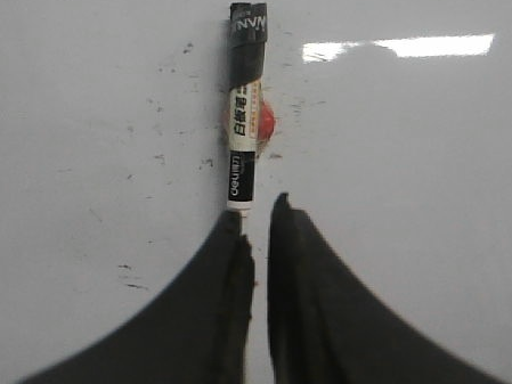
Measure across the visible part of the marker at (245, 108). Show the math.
True span ≈ 1.6 cm
Edges: (230, 107), (259, 109)
Apparent span = √((259 - 230)² + (109 - 107)²) = 29 px
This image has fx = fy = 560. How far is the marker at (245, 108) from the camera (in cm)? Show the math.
Depth = focal length × true span / apparent span = 560 × 1.6 / 29 = 30.9 cm
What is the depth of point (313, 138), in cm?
32.9
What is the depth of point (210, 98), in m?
0.33
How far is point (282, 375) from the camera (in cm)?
10.1
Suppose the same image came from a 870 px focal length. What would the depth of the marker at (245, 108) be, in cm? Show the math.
Depth = focal length × true span / apparent span = 870 × 1.6 / 29 = 48.0 cm
